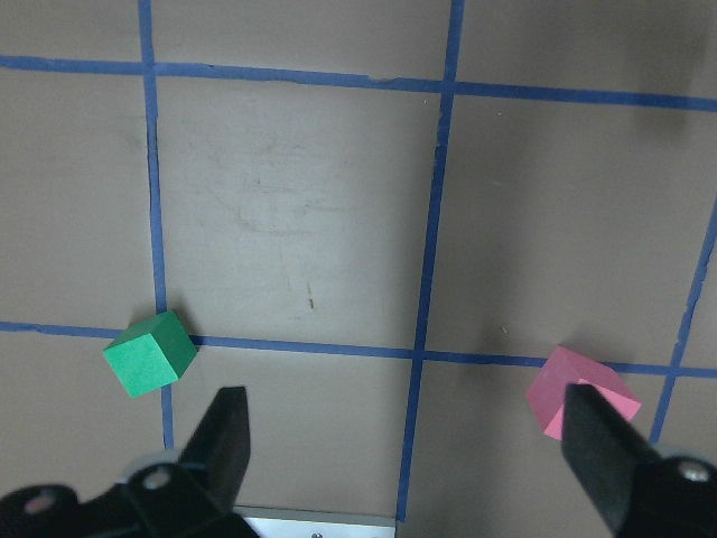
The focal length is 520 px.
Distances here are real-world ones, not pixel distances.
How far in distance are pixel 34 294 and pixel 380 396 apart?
1.101 ft

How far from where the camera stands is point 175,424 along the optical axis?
1.716 ft

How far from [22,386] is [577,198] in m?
0.549

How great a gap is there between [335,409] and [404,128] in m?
0.274

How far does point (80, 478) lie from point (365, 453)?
0.301m

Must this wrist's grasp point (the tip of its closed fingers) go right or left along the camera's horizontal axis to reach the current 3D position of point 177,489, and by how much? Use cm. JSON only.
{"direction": "left", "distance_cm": 4.6}

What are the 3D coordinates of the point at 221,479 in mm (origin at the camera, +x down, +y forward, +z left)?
(48, 118, 33)

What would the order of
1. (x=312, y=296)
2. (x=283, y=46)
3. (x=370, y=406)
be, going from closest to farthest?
(x=283, y=46) < (x=312, y=296) < (x=370, y=406)

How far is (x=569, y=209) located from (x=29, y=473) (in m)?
0.597

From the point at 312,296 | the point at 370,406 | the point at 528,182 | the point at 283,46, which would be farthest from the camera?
the point at 370,406

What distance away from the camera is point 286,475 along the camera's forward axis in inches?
21.26

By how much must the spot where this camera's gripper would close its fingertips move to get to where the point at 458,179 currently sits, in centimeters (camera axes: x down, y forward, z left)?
(-11.2, 28.1, -6.5)

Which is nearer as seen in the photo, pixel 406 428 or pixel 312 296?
pixel 312 296

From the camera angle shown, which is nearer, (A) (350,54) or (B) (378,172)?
(A) (350,54)

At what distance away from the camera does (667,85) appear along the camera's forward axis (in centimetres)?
41.3

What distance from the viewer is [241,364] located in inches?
19.68

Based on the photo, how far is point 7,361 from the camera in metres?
0.504

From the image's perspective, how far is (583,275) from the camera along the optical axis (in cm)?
46.4

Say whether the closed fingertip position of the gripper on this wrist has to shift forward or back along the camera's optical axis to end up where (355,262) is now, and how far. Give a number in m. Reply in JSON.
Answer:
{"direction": "forward", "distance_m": 0.306}

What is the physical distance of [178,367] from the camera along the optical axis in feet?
1.500

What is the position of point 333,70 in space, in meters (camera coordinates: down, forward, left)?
(-0.156, 0.415, 0.027)

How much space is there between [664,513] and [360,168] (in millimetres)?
379

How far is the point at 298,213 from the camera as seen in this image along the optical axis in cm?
45.2

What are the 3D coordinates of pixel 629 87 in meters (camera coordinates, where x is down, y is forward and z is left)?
(-0.142, 0.414, -0.207)

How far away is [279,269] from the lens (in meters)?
0.469

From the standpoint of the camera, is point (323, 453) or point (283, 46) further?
point (323, 453)

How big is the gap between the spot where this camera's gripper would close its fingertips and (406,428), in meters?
0.381
